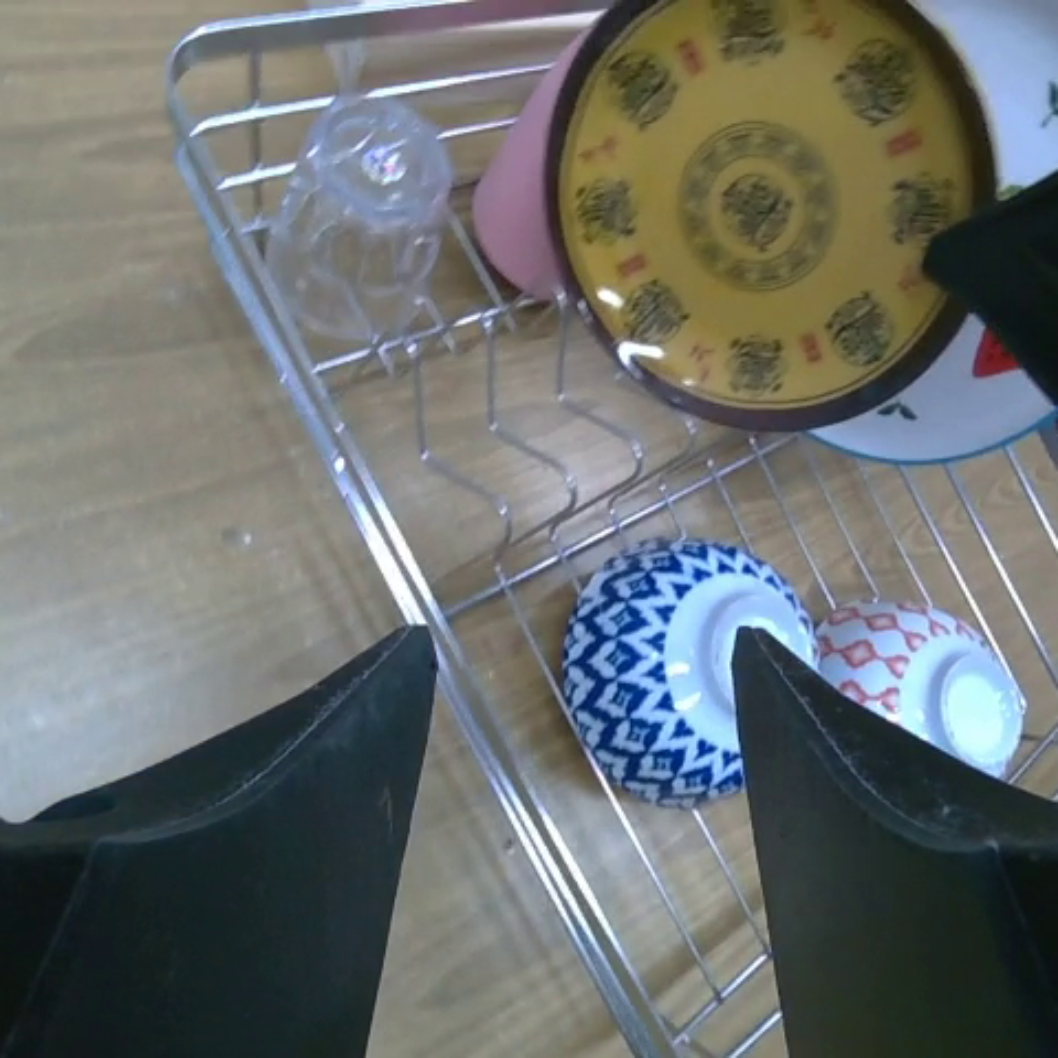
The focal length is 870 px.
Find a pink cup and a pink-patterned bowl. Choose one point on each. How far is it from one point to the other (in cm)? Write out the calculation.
Pink cup: at (508, 210), depth ≈ 35.8 cm
Pink-patterned bowl: at (904, 660), depth ≈ 37.9 cm
Offset across the image ≈ 25.6 cm
Depth offset = 37.9 - 35.8 = 2.1 cm
Total distance = √(offset across the image² + depth offset²) = √(25.6² + 2.1²) = 25.7 cm
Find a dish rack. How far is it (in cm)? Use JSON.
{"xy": [488, 441], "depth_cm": 39.2}
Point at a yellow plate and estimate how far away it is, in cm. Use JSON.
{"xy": [761, 159], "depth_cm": 27.5}
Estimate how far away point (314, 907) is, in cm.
9.2
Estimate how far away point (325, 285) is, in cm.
31.6
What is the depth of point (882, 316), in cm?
28.0
